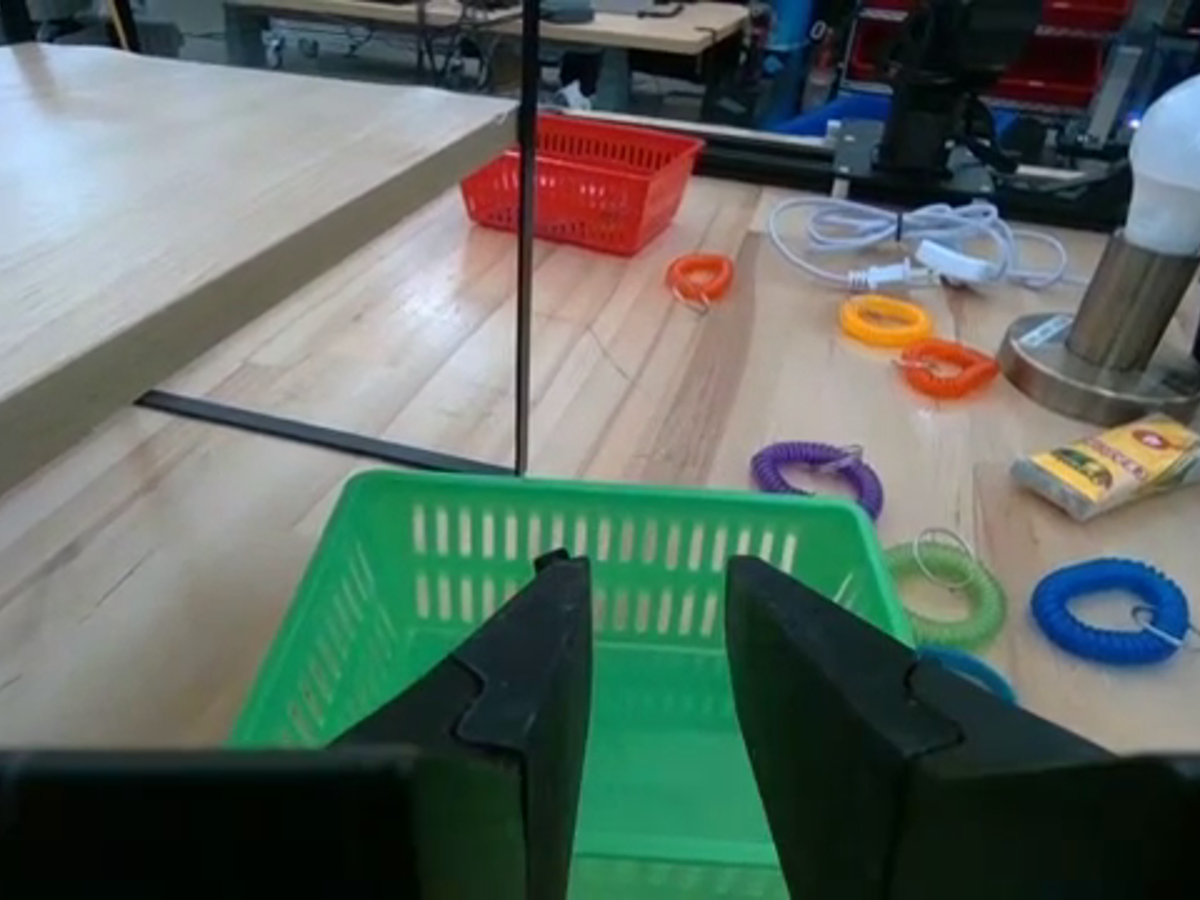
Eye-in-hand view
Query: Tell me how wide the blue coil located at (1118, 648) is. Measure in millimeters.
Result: It's about 55 mm across.
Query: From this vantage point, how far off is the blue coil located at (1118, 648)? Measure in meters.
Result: It's about 0.270 m away.
